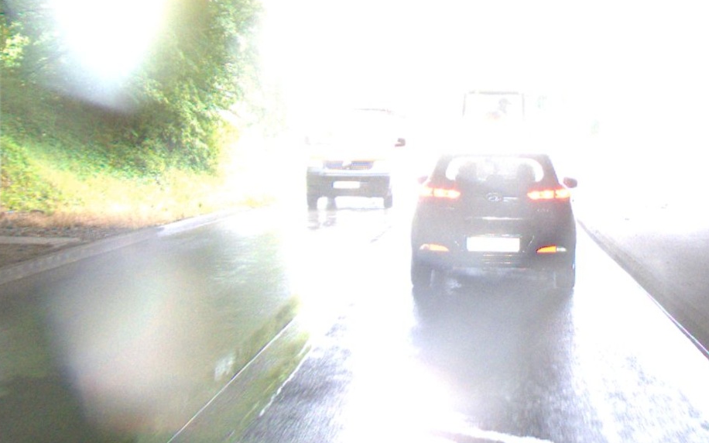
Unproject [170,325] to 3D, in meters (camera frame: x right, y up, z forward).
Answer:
(-1.48, -0.80, 10.54)

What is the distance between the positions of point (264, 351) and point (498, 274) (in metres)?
3.70

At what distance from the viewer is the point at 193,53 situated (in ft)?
92.4

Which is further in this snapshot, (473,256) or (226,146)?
(226,146)

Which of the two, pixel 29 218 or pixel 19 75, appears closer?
pixel 29 218

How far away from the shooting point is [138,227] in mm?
19535

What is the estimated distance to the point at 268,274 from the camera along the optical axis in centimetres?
1417

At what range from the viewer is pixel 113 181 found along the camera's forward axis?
26326 mm

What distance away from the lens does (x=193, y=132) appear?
1125 inches

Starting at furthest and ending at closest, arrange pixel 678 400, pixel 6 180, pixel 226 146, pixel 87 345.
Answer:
pixel 226 146 > pixel 6 180 > pixel 87 345 > pixel 678 400

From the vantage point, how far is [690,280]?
12.3 m

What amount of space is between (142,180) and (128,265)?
40.2 feet

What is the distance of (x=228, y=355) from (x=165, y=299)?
3080 mm

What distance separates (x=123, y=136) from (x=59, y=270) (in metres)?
15.5

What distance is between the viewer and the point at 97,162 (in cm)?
2697

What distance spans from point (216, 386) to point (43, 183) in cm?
1654

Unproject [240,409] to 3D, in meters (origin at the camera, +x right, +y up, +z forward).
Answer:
(-0.64, -1.02, 7.35)

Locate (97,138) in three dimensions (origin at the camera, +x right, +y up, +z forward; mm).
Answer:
(-5727, 1807, 29031)

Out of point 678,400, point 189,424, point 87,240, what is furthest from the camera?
point 87,240

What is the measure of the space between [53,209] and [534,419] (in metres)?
11.0

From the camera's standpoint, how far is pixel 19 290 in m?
12.8

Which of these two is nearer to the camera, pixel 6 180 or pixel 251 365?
pixel 251 365

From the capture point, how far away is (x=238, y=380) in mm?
8162
